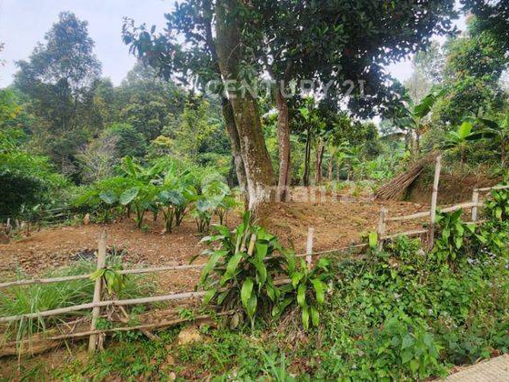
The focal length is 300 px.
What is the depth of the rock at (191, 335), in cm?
263.1
